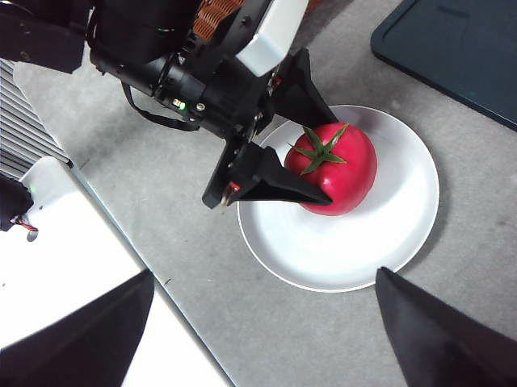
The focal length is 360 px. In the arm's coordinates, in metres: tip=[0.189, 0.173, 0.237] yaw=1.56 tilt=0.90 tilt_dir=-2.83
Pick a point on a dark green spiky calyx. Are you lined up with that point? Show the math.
Dark green spiky calyx: pixel (321, 155)
Spot straight below the gripper: (360, 338)
Gap right in the picture: about -0.003 m
Gap up in the picture: about 0.128 m
Picture right, in the arm's axes = (cos(yaw), sin(yaw)) = (cos(1.56), sin(1.56)) = (0.011, 1.000)
Picture up, in the arm's axes = (-sin(yaw), cos(yaw)) = (-1.000, 0.011)
Move = gap right * picture right + gap up * picture up = -0.003 * (0.011, 1.000) + 0.128 * (-1.000, 0.011) = (-0.128, -0.002) m
Target = tip + move = (0.189, 0.173) + (-0.128, -0.002) = (0.061, 0.171) m
Length of the move = sqrt((-0.128)^2 + (-0.002)^2) = 0.128 m
Lined up (within 0.02 m)? 0.128 >= 0.02, so no
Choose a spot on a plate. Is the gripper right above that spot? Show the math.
Plate: pixel (320, 253)
Spot straight below the gripper: (360, 338)
Gap right in the picture: about -0.028 m
Gap up in the picture: about 0.073 m
Picture right, in the arm's axes = (cos(yaw), sin(yaw)) = (cos(1.56), sin(1.56)) = (0.011, 1.000)
Picture up, in the arm's axes = (-sin(yaw), cos(yaw)) = (-1.000, 0.011)
Move = gap right * picture right + gap up * picture up = -0.028 * (0.011, 1.000) + 0.073 * (-1.000, 0.011) = (-0.073, -0.027) m
Target = tip + move = (0.189, 0.173) + (-0.073, -0.027) = (0.116, 0.146) m
Length of the move = sqrt((-0.073)^2 + (-0.027)^2) = 0.078 m
Lined up (within 0.02 m)? 0.078 >= 0.02, so no
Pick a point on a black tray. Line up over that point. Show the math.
Black tray: pixel (456, 44)
Spot straight below the gripper: (360, 338)
Gap right in the picture: about 0.125 m
Gap up in the picture: about 0.266 m
Picture right, in the arm's axes = (cos(yaw), sin(yaw)) = (cos(1.56), sin(1.56)) = (0.011, 1.000)
Picture up, in the arm's axes = (-sin(yaw), cos(yaw)) = (-1.000, 0.011)
Move = gap right * picture right + gap up * picture up = 0.125 * (0.011, 1.000) + 0.266 * (-1.000, 0.011) = (-0.265, 0.128) m
Target = tip + move = (0.189, 0.173) + (-0.265, 0.128) = (-0.076, 0.301) m
Length of the move = sqrt((-0.265)^2 + 0.128^2) = 0.294 m
Lined up before moving (within 0.02 m)? 0.294 >= 0.02, so no
